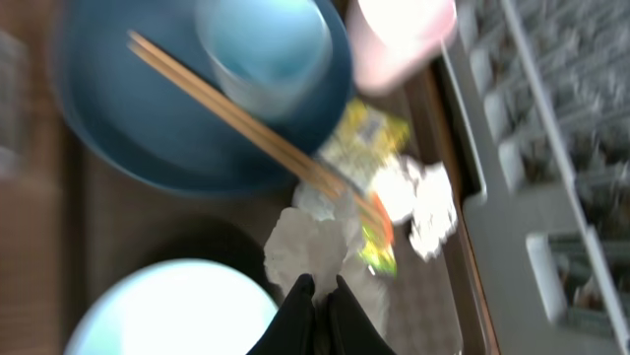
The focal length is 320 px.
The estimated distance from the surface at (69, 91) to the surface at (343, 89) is 18.2 cm.
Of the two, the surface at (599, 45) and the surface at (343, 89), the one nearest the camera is the surface at (343, 89).
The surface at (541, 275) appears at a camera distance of 22.6 cm.
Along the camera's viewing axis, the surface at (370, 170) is 24.0 cm out.
